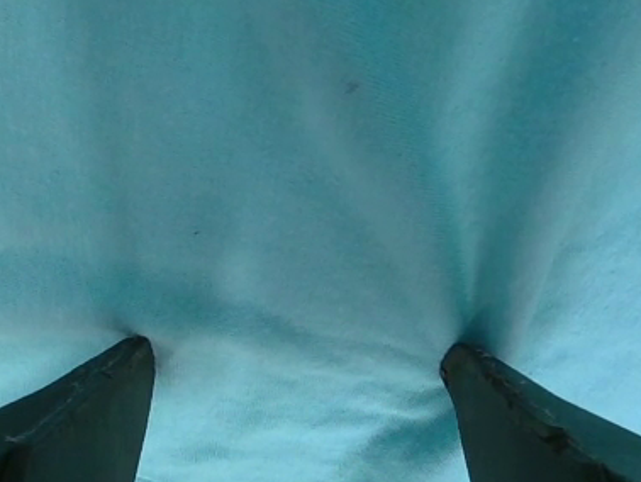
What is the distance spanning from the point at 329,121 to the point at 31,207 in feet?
0.19

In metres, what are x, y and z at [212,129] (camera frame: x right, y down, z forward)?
(-0.019, -0.019, 0.115)

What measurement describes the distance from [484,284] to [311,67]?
57 millimetres

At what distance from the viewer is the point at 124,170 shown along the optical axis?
0.12m

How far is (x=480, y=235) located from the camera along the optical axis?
0.13 m

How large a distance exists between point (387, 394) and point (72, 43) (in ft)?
0.32

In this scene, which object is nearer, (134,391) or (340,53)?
(340,53)

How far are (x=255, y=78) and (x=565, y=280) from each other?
7.4cm

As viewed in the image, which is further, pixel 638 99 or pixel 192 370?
pixel 192 370

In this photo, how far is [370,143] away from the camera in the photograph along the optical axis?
0.379 feet

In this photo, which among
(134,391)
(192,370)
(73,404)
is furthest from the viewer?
(192,370)

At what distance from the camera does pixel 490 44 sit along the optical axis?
0.11 m

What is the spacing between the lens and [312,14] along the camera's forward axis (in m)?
0.10

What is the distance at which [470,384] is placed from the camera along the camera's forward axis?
134 millimetres

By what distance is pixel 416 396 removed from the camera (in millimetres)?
153

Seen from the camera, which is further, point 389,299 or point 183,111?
point 389,299

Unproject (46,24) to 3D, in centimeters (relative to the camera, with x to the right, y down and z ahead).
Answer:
(-4.3, -3.4, 10.3)

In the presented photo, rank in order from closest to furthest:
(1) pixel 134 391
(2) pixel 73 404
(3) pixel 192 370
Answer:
(2) pixel 73 404
(1) pixel 134 391
(3) pixel 192 370

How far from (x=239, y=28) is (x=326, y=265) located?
0.05m

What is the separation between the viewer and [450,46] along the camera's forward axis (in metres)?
0.11

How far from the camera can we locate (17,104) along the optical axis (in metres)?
0.11

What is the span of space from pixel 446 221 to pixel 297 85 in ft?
0.13

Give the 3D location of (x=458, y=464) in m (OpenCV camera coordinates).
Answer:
(0.035, 0.057, 0.167)
